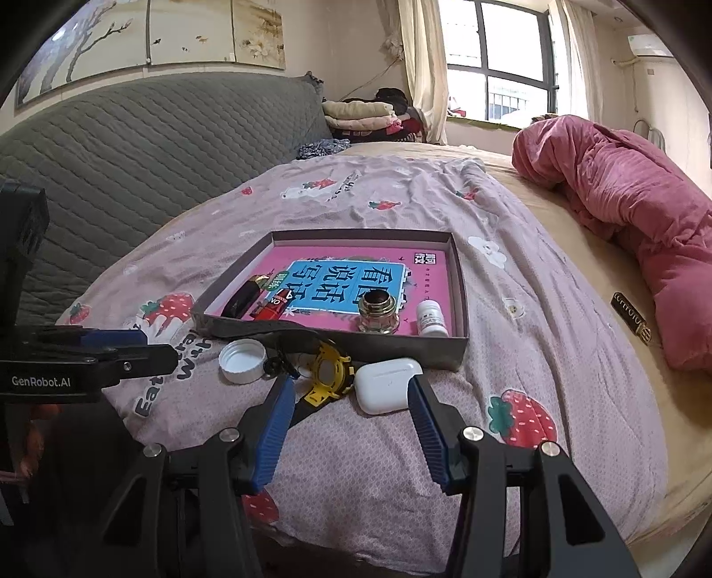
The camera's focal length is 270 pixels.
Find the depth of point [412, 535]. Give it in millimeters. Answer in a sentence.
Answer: The camera depth at point [412, 535] is 145 millimetres.
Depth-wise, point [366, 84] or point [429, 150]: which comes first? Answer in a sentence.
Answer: Of point [429, 150] and point [366, 84], the one nearer the lens is point [429, 150].
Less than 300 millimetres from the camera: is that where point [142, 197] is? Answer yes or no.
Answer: no
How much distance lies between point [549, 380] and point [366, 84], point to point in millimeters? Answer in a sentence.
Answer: The distance separating point [549, 380] and point [366, 84] is roughly 3041 millimetres.
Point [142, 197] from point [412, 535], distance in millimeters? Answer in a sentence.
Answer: In the real scene, point [142, 197] and point [412, 535] are separated by 947 millimetres, point to point.
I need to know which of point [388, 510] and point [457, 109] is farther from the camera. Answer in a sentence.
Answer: In this photo, of point [388, 510] and point [457, 109], the more distant one is point [457, 109].
